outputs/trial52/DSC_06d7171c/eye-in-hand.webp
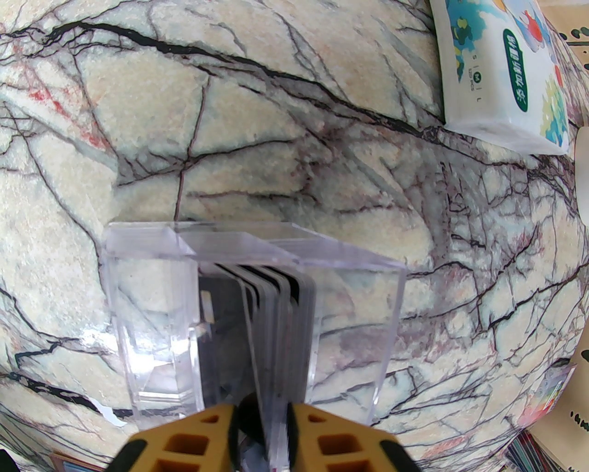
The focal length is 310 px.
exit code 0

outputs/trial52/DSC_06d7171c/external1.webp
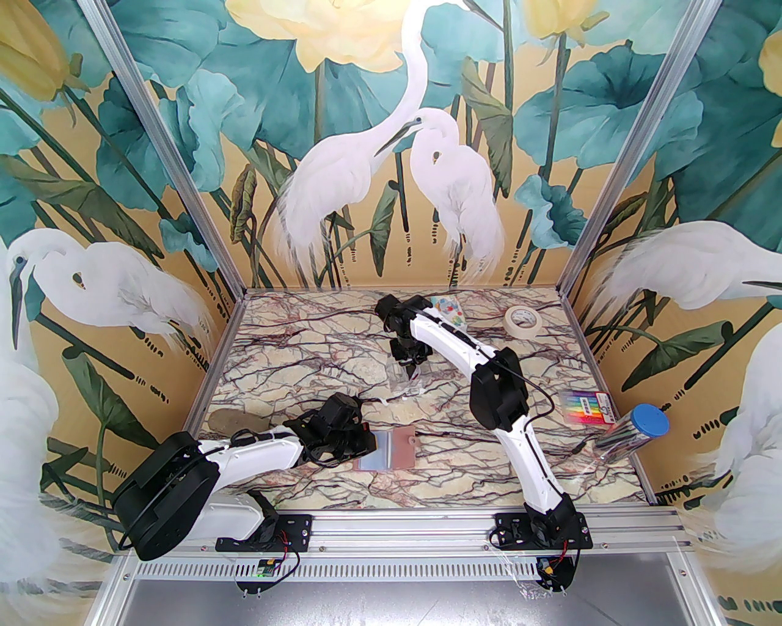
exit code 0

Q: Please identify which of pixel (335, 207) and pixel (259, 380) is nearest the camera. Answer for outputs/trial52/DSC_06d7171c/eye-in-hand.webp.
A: pixel (259, 380)
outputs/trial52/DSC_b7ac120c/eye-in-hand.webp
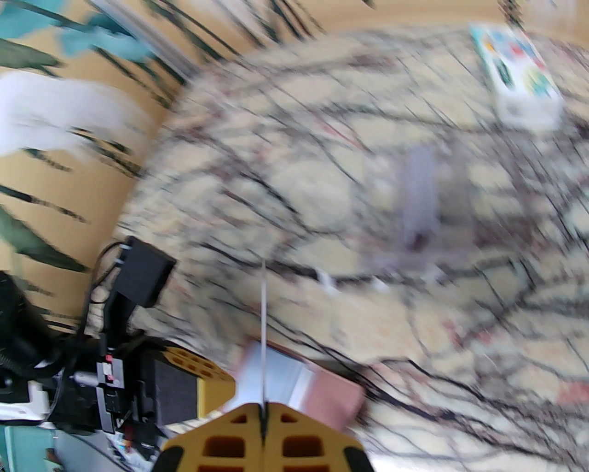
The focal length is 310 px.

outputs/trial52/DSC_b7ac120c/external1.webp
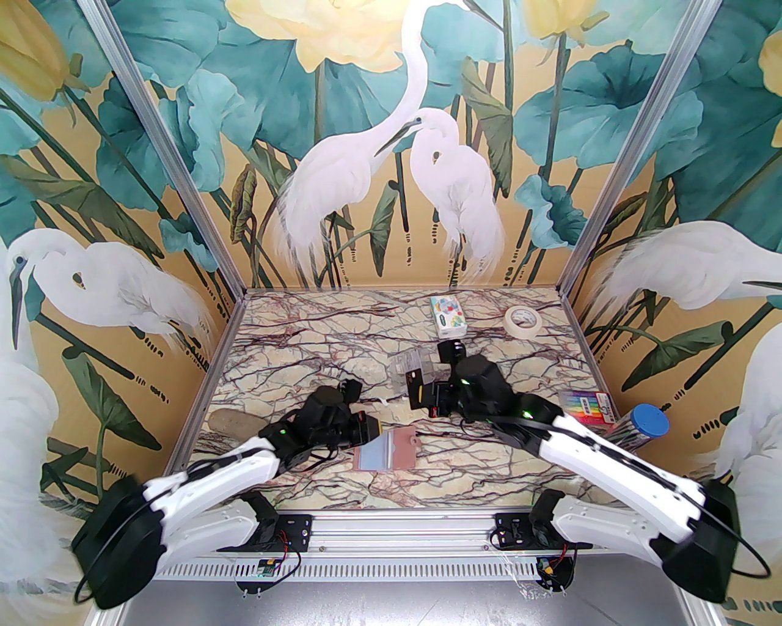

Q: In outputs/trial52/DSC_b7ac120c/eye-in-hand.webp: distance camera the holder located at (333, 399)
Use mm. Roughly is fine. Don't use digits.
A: two hundred forty-two millimetres
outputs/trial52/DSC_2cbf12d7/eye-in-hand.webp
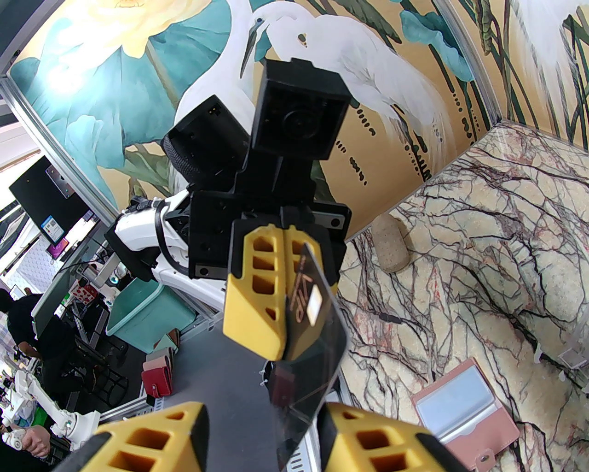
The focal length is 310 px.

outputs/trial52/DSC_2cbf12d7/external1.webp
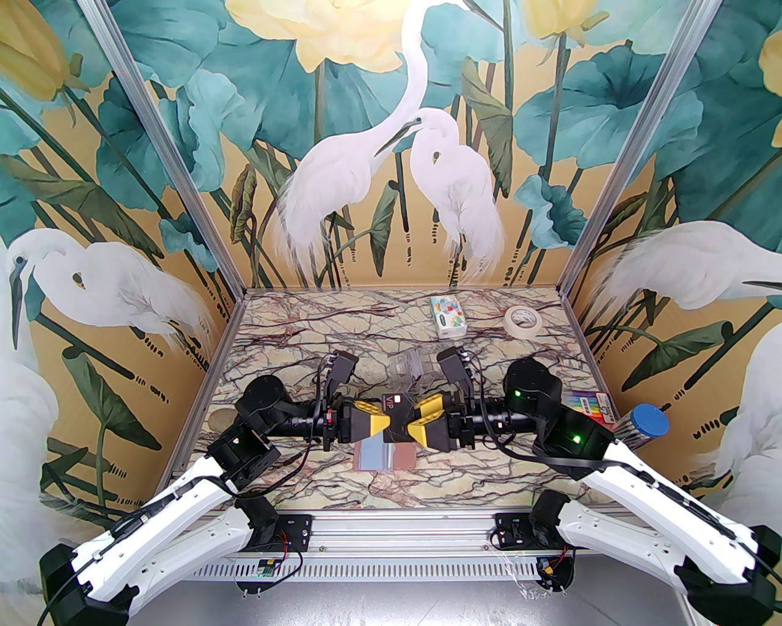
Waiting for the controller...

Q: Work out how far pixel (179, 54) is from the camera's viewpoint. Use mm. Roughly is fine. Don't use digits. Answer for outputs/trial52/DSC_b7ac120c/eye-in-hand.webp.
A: six hundred eighty-four millimetres
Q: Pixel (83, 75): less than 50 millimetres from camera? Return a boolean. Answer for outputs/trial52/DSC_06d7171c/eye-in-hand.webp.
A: false
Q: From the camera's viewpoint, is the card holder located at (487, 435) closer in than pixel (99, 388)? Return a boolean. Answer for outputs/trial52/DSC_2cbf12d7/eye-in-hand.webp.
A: true
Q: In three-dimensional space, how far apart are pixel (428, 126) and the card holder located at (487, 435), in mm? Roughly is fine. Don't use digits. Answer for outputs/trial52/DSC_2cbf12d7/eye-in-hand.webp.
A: seven hundred three millimetres
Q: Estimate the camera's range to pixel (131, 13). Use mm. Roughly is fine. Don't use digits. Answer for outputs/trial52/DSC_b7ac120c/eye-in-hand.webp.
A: five hundred forty-three millimetres
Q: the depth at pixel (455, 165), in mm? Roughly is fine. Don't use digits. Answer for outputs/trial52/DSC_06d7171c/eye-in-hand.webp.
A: one hundred fifty-four millimetres
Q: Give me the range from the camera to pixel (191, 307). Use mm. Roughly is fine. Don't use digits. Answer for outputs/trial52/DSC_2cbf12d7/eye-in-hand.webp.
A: eight hundred seventy-four millimetres
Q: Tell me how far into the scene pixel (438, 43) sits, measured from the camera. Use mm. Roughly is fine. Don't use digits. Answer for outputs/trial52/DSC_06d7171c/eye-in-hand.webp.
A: one hundred thirty-one millimetres
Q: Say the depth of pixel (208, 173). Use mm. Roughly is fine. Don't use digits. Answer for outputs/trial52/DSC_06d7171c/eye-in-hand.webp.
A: one hundred thirty-nine millimetres
